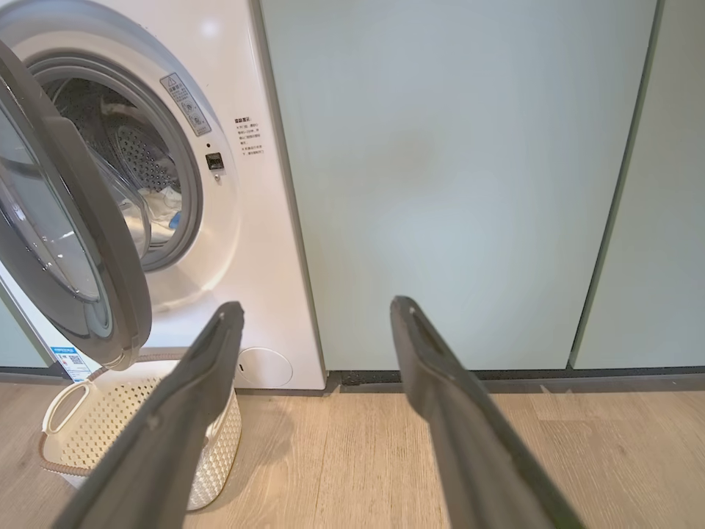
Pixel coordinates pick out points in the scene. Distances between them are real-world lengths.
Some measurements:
d(pixel [650, 57], pixel [648, 162]) - 4.7in
est. distance pixel [458, 208] to pixel [581, 214] - 6.3in
measured depth of pixel [581, 214] - 19.6in
pixel [650, 57] distance from lens - 15.8in
pixel [458, 208] camera depth - 19.6in
camera range to pixel [648, 162] - 18.0in
distance from pixel [107, 300] to pixel [407, 169] - 15.0in
